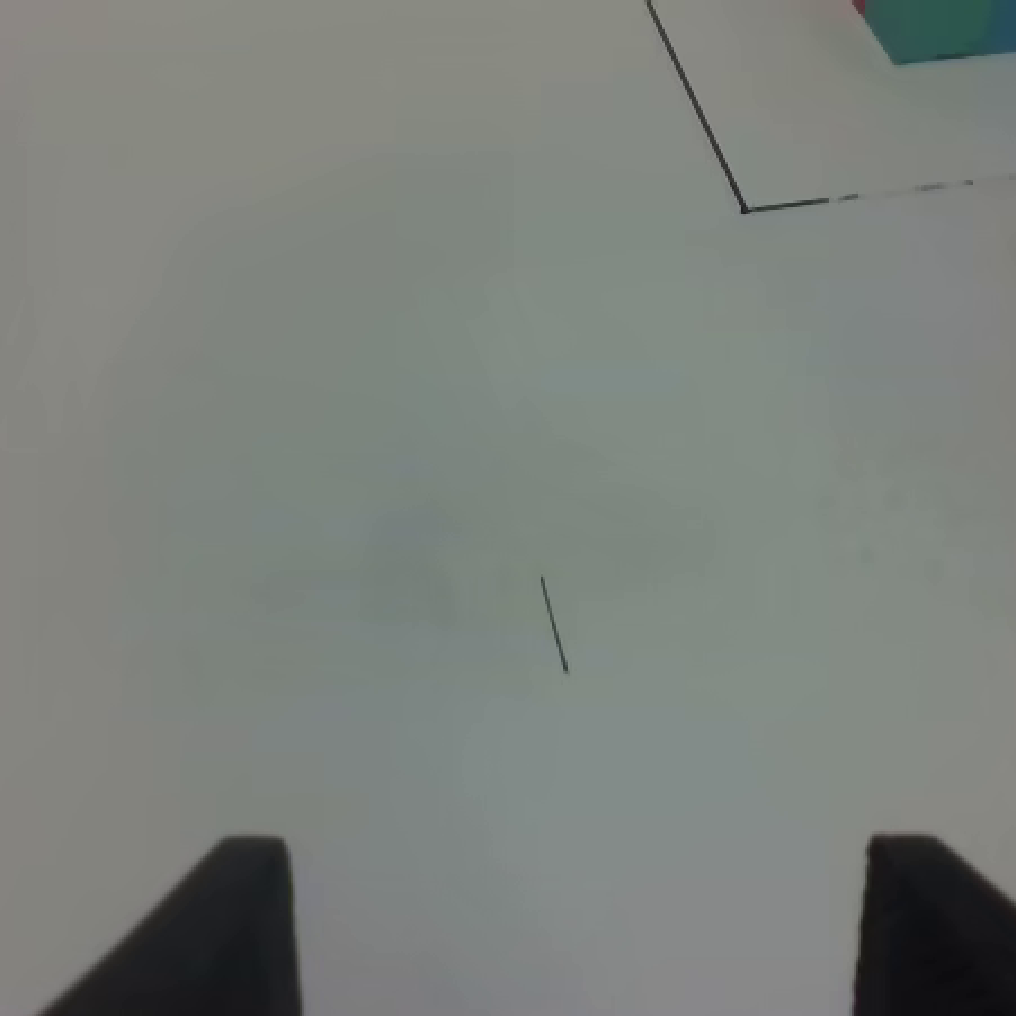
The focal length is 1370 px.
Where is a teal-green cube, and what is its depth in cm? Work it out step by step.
Location: (913, 32)
Edges: (875, 32), (987, 32)
Apparent size = 987 - 875 = 112 px
True size ~ 4.8 cm
Distance from the camera = focal length * true size / apparent size = 1370 * 4.8 / 112 = 58.7 cm
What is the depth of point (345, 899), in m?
0.37
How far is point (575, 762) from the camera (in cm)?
39.1
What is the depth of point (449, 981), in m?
0.35
